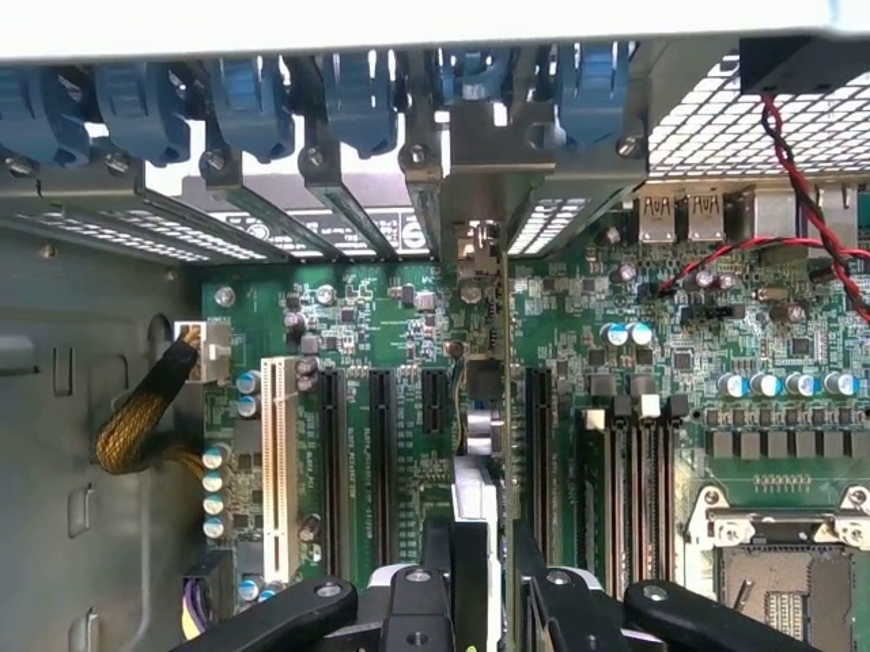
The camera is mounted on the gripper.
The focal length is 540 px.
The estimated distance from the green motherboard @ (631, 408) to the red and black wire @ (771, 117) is 0.121m.
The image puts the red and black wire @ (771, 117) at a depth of 0.098m.
